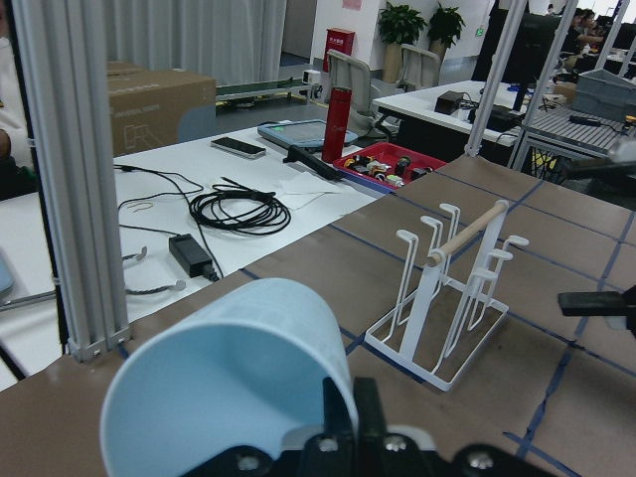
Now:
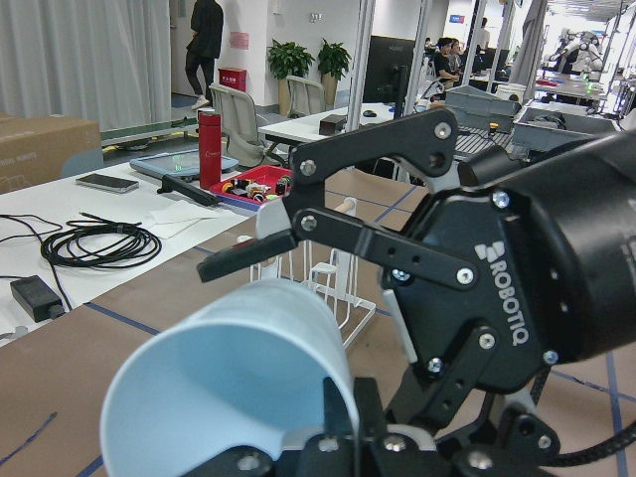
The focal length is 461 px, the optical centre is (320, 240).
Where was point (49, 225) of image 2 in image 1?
[192, 184]
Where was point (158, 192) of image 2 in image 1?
[284, 161]
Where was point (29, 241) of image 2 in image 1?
[177, 199]
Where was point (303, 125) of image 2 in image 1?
[418, 100]
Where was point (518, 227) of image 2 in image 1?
moved
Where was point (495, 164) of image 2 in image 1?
moved
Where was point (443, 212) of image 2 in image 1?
moved
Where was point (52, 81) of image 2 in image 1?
[175, 35]
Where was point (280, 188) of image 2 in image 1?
[400, 168]
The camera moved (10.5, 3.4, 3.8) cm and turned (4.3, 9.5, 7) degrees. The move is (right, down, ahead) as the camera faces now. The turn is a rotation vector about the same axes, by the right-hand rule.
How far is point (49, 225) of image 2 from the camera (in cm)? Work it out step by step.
Same point in image 1: (192, 184)
Lens distortion: small
Corrected for the turn = (192, 184) rotated by (-4.3, -9.5, -7) degrees = (102, 238)
Disparity in x = 102 - 49 = 53 px
Pixels from centre = 102 - 320 = -218 px
Depth = (focal length * move right - pixels from centre * move ahead) / disparity = (461 * 10.5 - (-218) * 3.8) / 53 = (4840.5 - (-828.4)) / 53 = 5668.9 / 53 = 107.0 cm
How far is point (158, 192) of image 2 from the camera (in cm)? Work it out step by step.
Same point in image 1: (284, 161)
Lens distortion: small
Corrected for the turn = (284, 161) rotated by (-4.3, -9.5, -7) degrees = (199, 204)
Disparity in x = 199 - 158 = 41 px
Pixels from centre = 199 - 320 = -121 px
Depth = (focal length * move right - pixels from centre * move ahead) / disparity = (461 * 10.5 - (-121) * 3.8) / 41 = (4840.5 - (-459.8)) / 41 = 5300.3 / 41 = 129.3 cm
